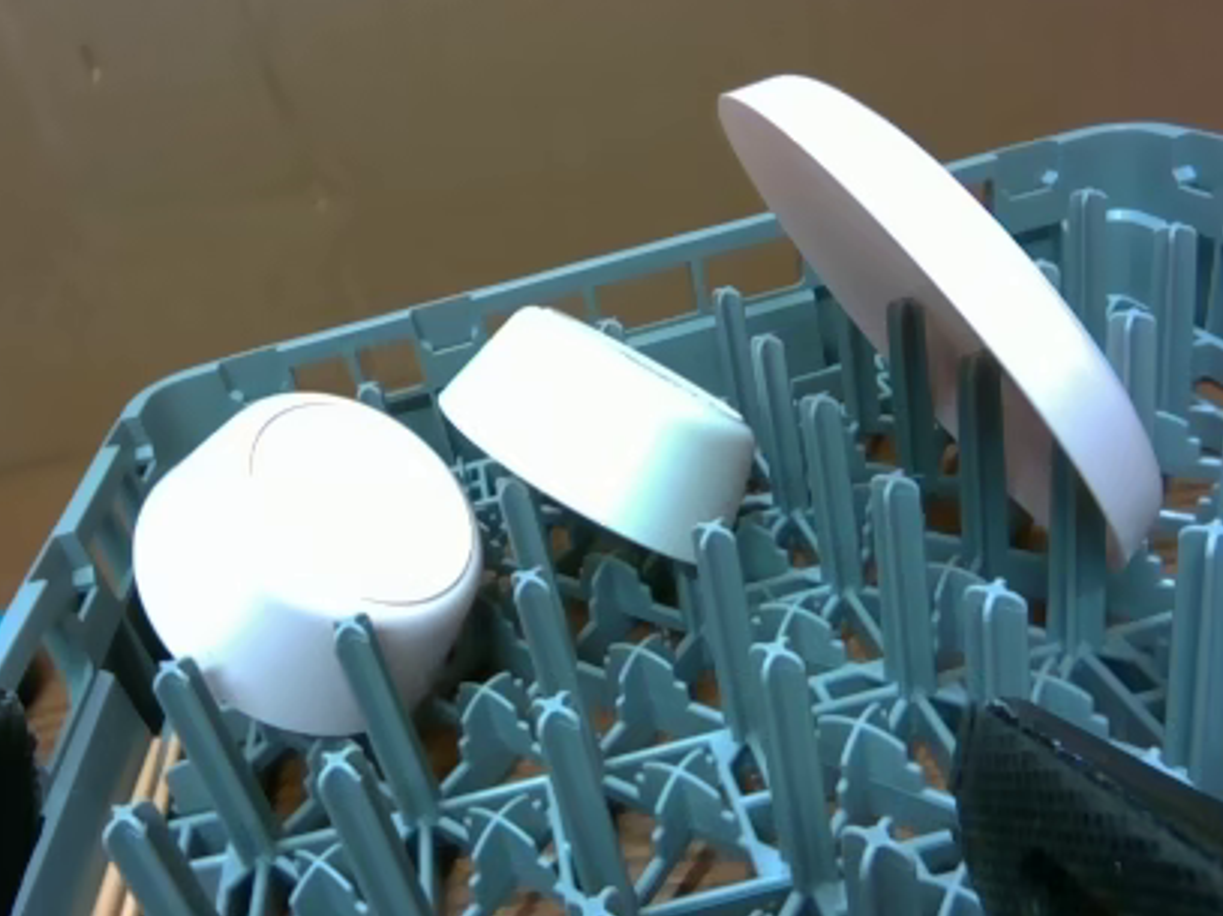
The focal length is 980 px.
> In this image, is the bowls narrower than 6 centimetres? Answer yes or no.
No
